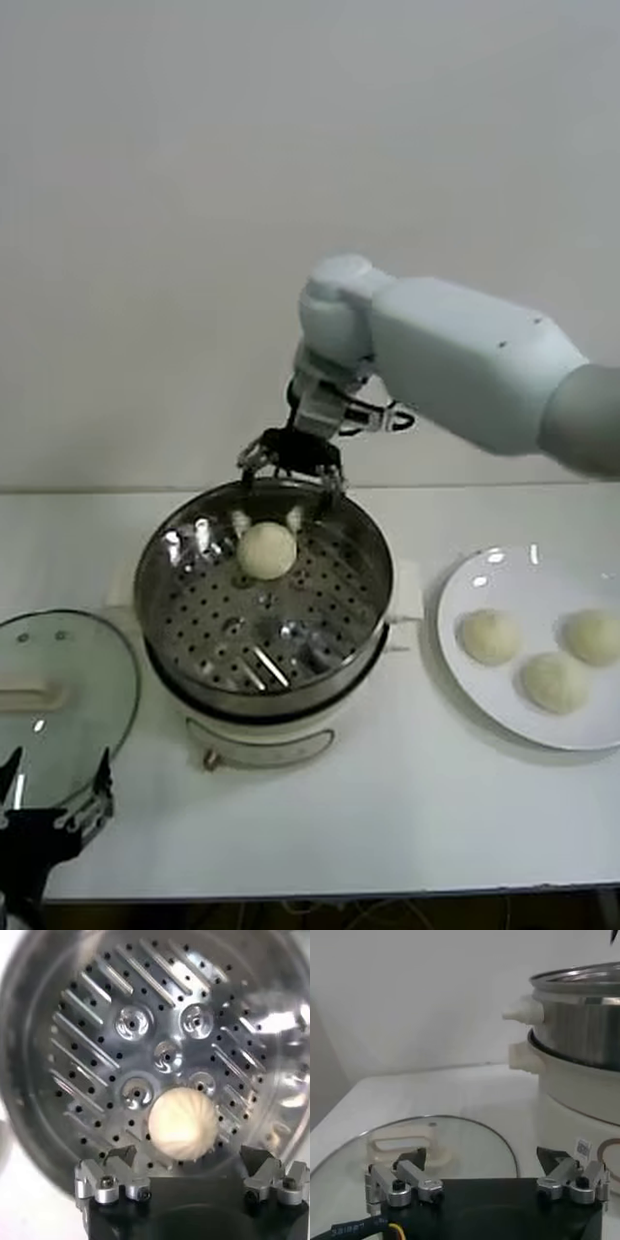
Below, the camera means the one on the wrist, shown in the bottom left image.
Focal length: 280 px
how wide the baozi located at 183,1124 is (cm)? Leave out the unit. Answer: 7.2
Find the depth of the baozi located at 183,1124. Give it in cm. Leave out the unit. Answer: 26.9
